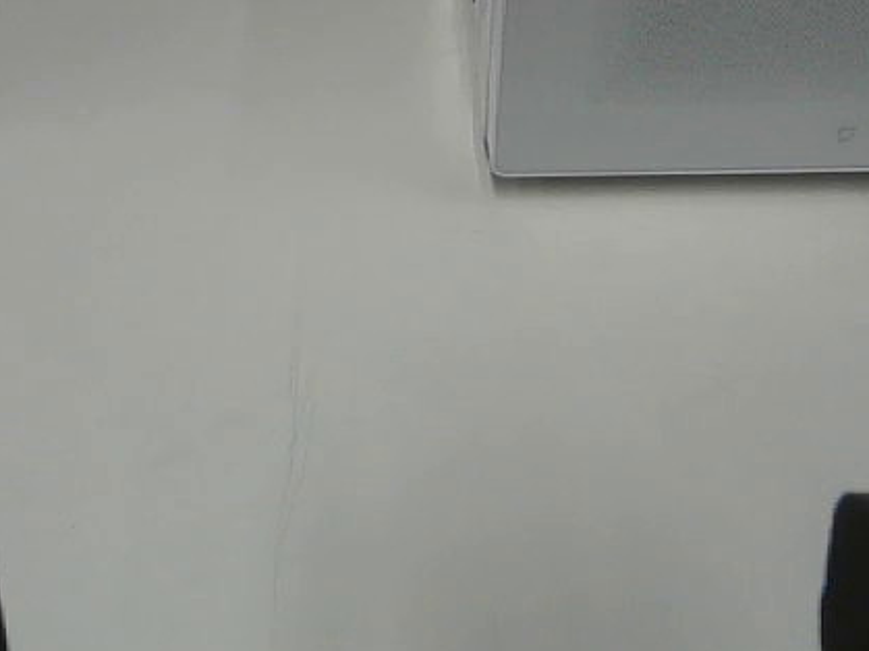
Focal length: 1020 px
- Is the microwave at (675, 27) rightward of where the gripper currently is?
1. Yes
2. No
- 1.
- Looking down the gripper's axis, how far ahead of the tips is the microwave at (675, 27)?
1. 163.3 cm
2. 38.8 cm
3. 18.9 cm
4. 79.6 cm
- 2.
